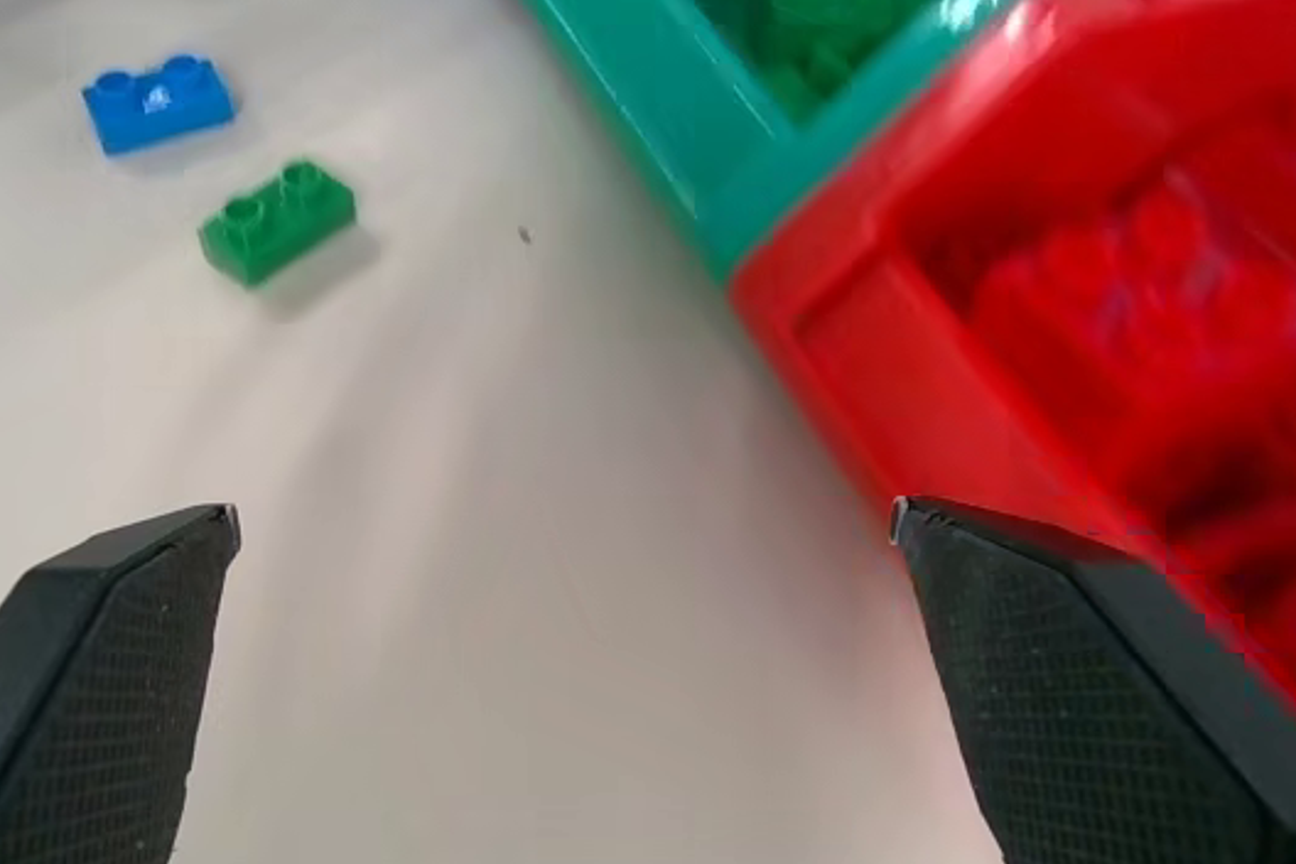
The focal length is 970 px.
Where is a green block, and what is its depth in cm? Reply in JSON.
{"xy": [268, 224], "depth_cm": 20.7}
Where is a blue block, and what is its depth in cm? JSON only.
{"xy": [141, 111], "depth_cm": 22.4}
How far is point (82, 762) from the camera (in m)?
0.07
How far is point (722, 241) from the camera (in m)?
0.17
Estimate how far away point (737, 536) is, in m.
0.19
